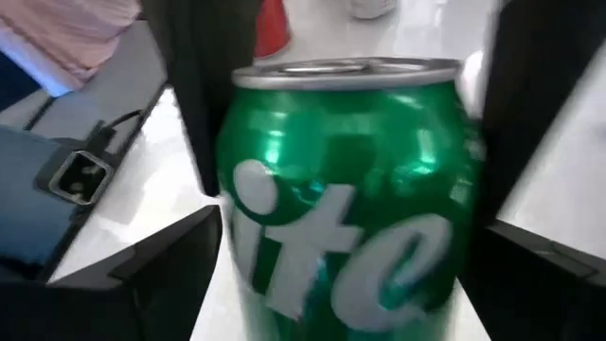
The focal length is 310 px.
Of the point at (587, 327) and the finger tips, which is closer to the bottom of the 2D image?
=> the point at (587, 327)
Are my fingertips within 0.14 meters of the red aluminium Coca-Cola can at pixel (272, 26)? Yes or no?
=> no
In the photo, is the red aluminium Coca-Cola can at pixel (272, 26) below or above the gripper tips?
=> above
